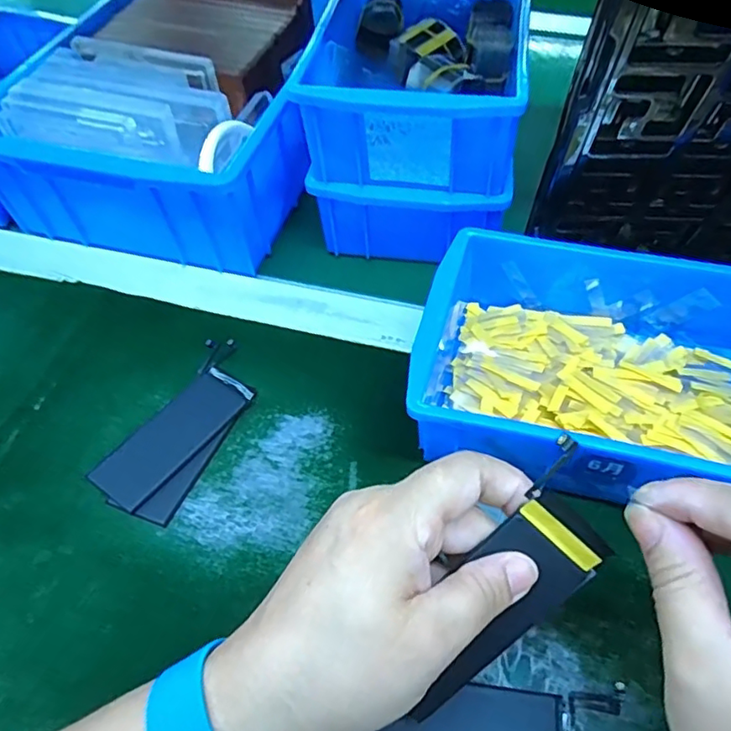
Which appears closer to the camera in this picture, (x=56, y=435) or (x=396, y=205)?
(x=56, y=435)

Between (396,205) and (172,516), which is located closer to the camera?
(172,516)

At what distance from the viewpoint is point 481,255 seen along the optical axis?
34.5 cm

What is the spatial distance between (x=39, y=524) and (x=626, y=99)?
14.12 inches

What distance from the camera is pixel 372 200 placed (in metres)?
0.384

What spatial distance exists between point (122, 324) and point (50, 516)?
13.6 centimetres

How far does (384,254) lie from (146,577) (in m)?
0.260

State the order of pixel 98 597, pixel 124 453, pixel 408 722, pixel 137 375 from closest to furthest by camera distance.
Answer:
pixel 408 722
pixel 98 597
pixel 124 453
pixel 137 375

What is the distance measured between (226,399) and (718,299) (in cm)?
29.2

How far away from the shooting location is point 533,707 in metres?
0.236

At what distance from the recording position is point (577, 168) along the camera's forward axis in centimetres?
30.3

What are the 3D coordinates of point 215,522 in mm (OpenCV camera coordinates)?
(-80, 85, 306)

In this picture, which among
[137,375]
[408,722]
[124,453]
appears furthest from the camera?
[137,375]

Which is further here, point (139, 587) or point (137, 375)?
point (137, 375)

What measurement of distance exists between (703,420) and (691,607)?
0.173 m

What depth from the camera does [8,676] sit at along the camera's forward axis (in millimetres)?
265

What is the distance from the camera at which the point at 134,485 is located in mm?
318

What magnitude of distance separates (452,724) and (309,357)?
0.223m

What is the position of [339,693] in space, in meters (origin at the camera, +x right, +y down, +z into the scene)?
(-0.007, 0.093, 0.154)

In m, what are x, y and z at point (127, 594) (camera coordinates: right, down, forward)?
(-0.118, 0.115, 0.284)

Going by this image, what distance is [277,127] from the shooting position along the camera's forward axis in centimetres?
40.8

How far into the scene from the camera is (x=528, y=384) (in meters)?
0.318

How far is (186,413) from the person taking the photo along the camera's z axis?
34.6 centimetres
